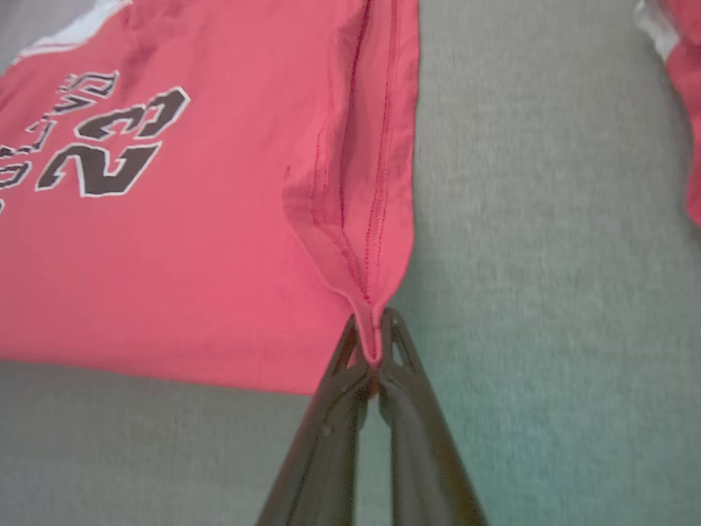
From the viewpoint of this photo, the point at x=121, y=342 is 0.17 m away.
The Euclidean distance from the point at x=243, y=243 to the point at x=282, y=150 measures 0.06 m.
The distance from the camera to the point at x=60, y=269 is 0.20 m.
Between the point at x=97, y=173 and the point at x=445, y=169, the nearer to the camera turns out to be the point at x=445, y=169.
